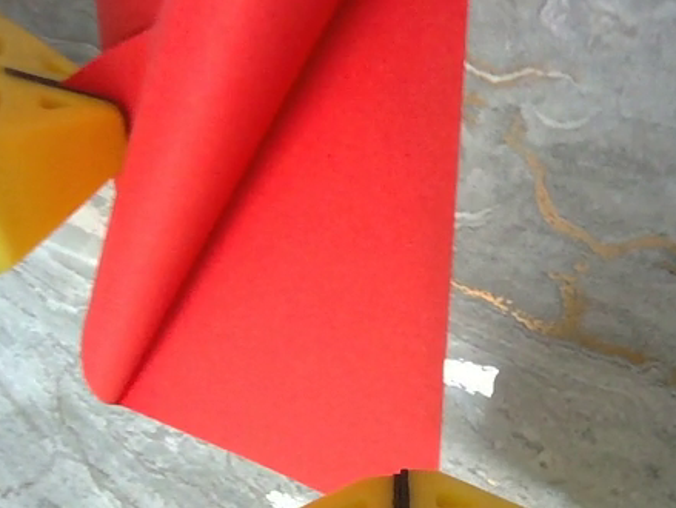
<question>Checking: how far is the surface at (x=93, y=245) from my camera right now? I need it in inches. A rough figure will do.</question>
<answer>Approximately 7 inches.</answer>
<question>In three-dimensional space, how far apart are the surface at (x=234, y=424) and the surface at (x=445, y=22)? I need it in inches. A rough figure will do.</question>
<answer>Estimated: 4 inches.</answer>
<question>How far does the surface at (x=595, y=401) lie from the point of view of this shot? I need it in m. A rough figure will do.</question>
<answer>That's 0.09 metres.</answer>
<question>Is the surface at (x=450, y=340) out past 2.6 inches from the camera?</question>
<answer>Yep.</answer>
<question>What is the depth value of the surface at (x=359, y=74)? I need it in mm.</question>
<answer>I'd say 100 millimetres.</answer>
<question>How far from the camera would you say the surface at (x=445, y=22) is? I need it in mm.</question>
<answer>Close to 90 millimetres.</answer>
